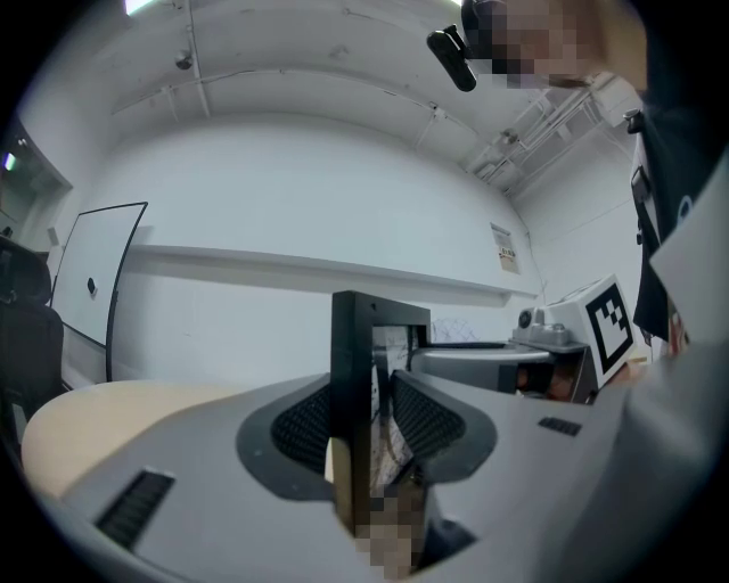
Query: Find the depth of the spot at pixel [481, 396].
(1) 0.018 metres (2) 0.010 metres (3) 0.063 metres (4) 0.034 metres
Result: 3
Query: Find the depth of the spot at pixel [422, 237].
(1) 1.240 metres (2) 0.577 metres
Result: 1
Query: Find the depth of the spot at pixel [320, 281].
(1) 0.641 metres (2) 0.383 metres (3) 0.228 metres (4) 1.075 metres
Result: 4
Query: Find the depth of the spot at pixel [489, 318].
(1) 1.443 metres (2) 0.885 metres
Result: 1
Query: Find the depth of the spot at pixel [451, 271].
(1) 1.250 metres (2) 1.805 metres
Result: 1
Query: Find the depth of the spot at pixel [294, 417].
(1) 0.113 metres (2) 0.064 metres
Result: 2
